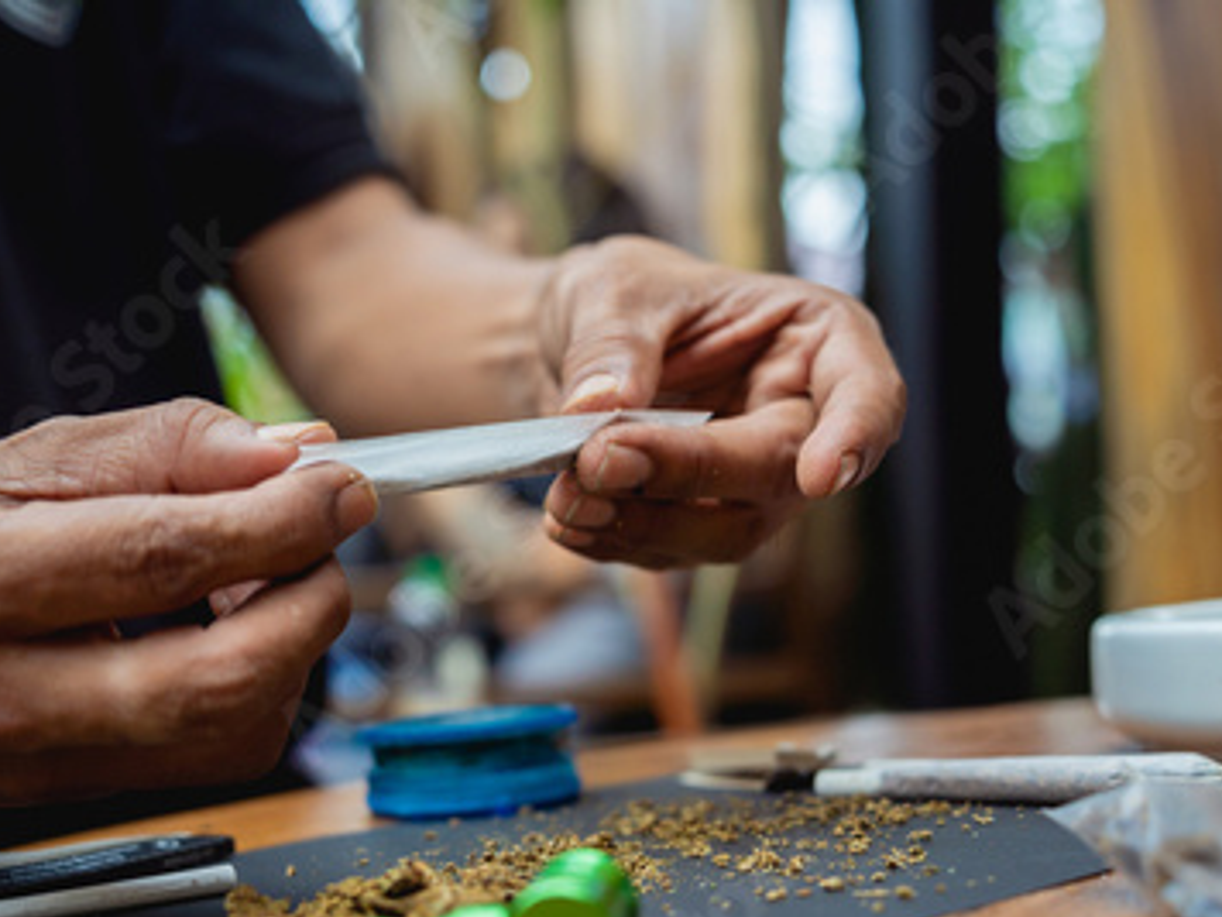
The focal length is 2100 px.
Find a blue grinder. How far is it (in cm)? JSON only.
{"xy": [471, 760], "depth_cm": 54.6}
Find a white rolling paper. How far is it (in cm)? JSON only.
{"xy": [482, 448], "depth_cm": 45.4}
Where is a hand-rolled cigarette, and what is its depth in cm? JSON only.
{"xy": [1017, 777], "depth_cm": 47.4}
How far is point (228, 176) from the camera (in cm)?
75.0
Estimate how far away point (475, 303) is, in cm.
70.6
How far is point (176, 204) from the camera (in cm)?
77.0
